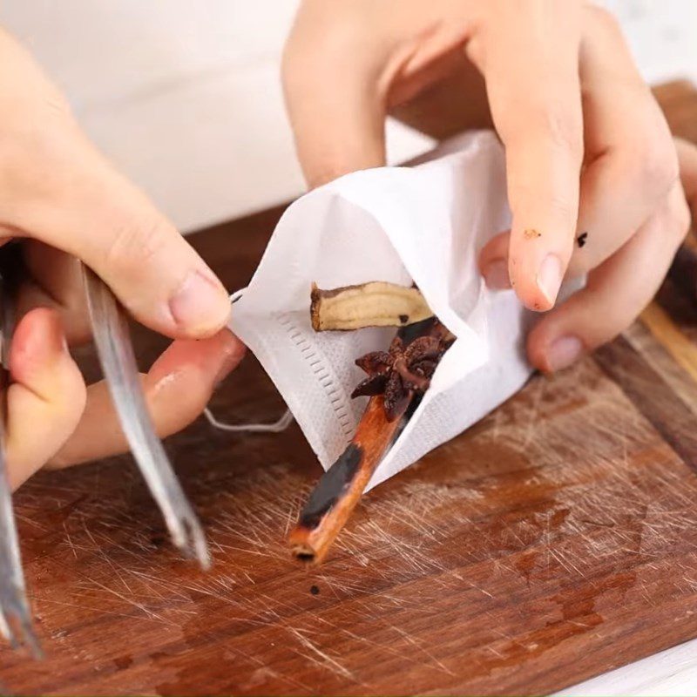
**How far into the scene is the cinnamon stick @ (358, 459), counting from the camera, in cm? Answer in a sentence.**
That's 33.7 cm.

**What is the depth value of the white cloth spice bag @ (397, 252), in cm? Tell me briefly.**
34.3 cm.

**Looking at this photo, what's the depth of the dark brown spice @ (402, 369), in cm? Tell me briefly.**
Maybe 34.9 cm.

**Does the spot at pixel (277, 496) lie farther from the camera than the spot at pixel (255, 236)? (yes/no)**
no

**How far is the spot at pixel (328, 345) from where the picture was taken, in cm? Tell me briefly.**
Roughly 36.2 cm.

**Give me the depth of the spot at pixel (580, 547). Report lengths in cm. Tell me briefly.**
Around 34.4 cm.

**Please give distance of the spot at pixel (328, 345) from the white cloth spice bag @ (397, 252). Report lengths in cm. Tell me briefly.**
roughly 3.2 cm

